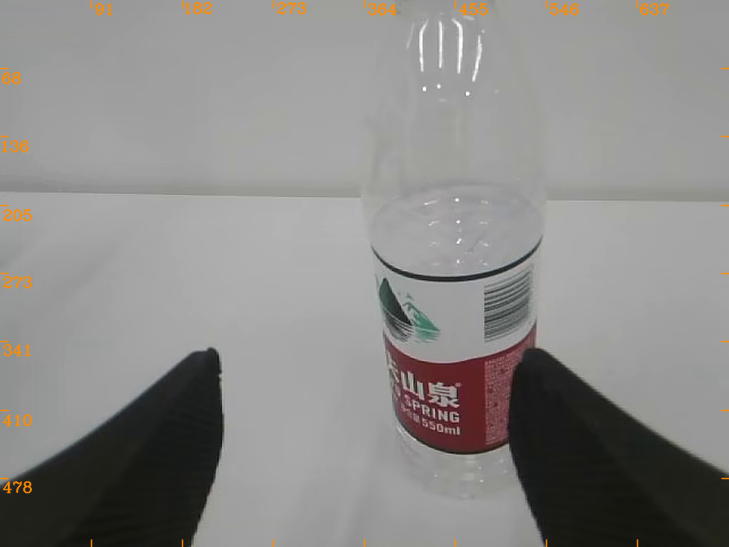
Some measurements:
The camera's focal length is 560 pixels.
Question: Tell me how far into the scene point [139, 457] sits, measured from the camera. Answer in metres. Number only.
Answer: 0.079

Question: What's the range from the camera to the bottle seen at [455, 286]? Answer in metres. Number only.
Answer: 0.183

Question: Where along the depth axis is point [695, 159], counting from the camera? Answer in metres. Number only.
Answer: 0.432

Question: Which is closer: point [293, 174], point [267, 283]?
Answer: point [267, 283]

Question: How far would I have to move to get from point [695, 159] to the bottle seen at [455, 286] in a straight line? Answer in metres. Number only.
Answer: 0.344

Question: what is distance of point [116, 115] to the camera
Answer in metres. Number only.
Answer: 0.515

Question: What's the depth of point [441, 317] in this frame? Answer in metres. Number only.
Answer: 0.191

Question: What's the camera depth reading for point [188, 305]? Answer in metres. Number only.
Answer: 0.394

